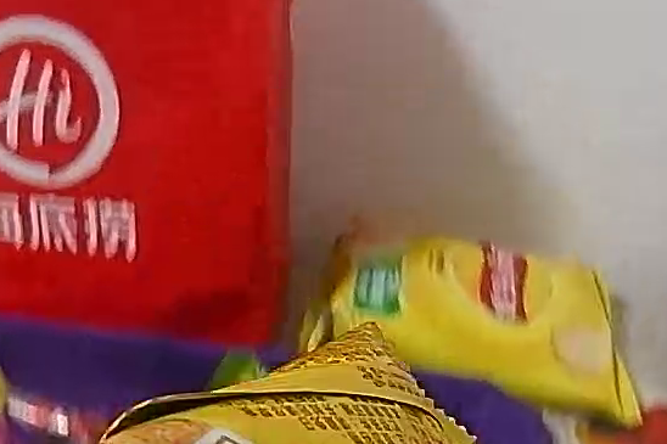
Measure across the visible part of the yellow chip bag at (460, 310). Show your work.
Real span ≈ 16.8 cm
Opposite edges: (328, 279), (617, 348)
Span in pixels = √((617 − 328)² + (348 − 279)²) = 297 px
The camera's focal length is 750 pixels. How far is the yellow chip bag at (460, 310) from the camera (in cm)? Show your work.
Depth = focal length × real span ÷ span in pixels = 750 × 16.8 ÷ 297 = 42.4 cm
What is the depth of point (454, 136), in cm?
45.4
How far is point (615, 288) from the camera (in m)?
0.504
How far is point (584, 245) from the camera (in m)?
0.489
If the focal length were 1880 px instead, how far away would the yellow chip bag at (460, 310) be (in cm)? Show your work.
Depth = focal length × real span ÷ span in pixels = 1880 × 16.8 ÷ 297 = 106.3 cm
